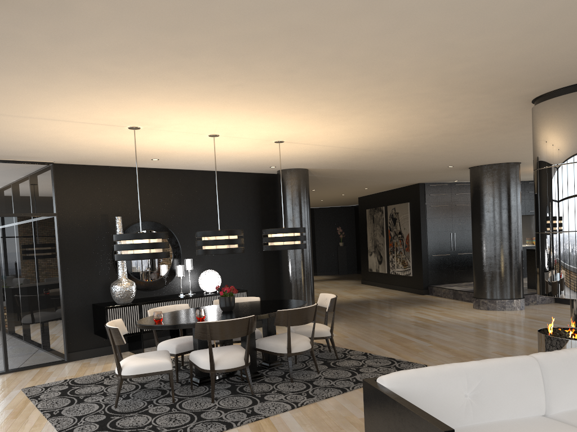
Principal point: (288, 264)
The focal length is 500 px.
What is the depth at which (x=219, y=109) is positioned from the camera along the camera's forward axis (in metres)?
4.45

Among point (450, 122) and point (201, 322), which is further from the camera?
point (450, 122)

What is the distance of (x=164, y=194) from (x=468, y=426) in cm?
612

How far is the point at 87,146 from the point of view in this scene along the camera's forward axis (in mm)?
5771

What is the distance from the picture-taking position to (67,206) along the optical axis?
6.85 meters

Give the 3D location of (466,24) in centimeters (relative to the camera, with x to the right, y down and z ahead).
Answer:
(103, -139, 288)

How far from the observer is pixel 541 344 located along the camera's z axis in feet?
15.5

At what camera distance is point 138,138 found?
5.46 meters

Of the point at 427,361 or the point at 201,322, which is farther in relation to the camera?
the point at 427,361

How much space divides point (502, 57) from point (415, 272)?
30.5ft

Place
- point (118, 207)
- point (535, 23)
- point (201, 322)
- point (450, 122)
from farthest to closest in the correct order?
point (118, 207), point (450, 122), point (201, 322), point (535, 23)

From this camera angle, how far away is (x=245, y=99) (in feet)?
13.7

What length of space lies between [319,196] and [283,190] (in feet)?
19.6

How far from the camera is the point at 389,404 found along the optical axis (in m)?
2.46

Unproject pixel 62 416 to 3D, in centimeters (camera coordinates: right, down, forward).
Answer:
(-208, 141, 459)

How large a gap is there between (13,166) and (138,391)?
11.4ft

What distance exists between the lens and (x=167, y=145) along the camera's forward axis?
5.94 meters

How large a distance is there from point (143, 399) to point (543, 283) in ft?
13.2

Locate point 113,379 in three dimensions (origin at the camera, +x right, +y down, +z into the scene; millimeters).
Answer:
(-2026, 1350, 5761)

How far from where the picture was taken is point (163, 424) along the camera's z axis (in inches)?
167

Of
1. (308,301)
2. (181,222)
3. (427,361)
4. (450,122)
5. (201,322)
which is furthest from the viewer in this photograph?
(308,301)

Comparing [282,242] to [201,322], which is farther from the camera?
[282,242]

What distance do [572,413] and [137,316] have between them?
5484 millimetres
